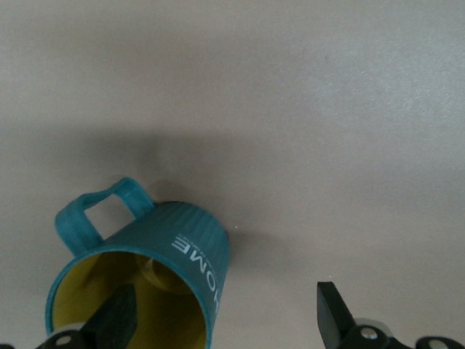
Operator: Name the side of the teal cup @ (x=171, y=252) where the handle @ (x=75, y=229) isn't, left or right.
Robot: right
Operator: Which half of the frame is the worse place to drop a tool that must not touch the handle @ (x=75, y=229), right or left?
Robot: left
